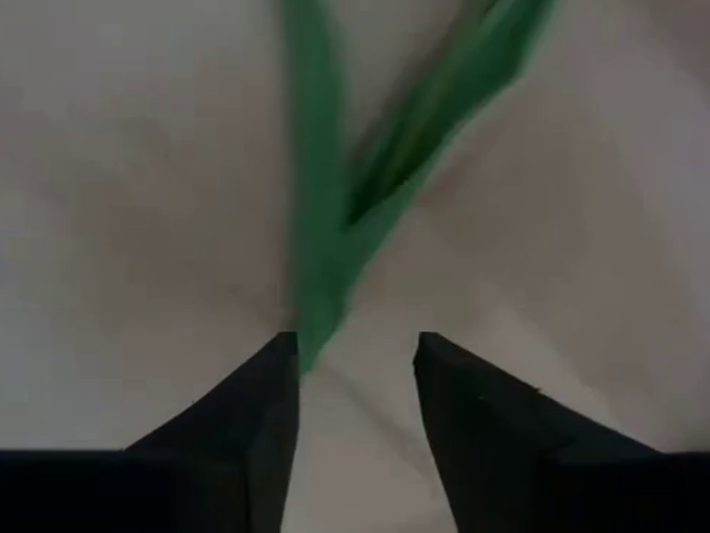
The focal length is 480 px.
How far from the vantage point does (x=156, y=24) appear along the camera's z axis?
10.2 centimetres

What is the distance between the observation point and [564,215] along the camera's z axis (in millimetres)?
134

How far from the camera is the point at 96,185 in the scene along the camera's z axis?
0.109 metres

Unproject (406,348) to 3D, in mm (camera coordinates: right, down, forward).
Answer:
(14, 23, 137)

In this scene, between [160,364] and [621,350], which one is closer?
[160,364]

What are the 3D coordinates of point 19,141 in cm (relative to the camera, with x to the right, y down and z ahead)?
(-7.7, -2.9, 10.3)

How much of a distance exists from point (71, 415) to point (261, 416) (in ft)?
0.294

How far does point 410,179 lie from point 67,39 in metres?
0.084

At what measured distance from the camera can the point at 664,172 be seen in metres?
0.136

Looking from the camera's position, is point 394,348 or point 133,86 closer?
point 133,86

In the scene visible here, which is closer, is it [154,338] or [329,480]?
[154,338]

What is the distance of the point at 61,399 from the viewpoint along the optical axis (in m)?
0.122

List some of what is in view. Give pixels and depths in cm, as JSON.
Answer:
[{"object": "green stem", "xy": [317, 222], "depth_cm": 12.2}]

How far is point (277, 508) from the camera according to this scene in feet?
0.261

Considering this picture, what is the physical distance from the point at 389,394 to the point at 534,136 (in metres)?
0.080

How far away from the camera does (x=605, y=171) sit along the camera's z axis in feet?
0.435

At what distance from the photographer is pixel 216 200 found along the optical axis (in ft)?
0.379
